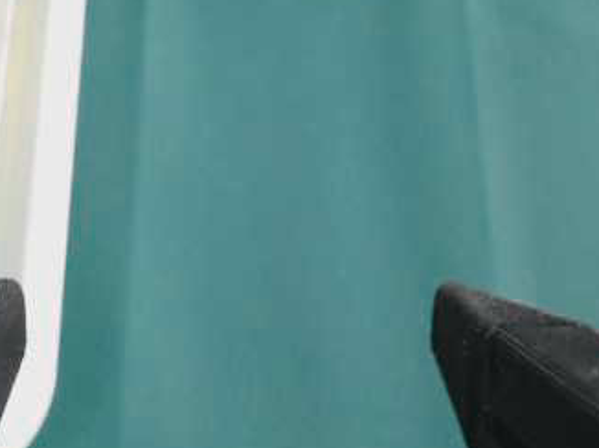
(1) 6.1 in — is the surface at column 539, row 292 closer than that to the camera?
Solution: Nope
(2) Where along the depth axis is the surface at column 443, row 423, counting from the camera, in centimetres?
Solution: 31.3 cm
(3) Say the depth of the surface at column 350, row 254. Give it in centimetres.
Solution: 33.6 cm
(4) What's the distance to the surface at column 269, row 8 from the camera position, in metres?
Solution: 0.378 m
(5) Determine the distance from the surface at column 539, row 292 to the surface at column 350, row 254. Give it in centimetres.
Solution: 5.4 cm
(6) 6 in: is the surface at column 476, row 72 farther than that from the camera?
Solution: Yep
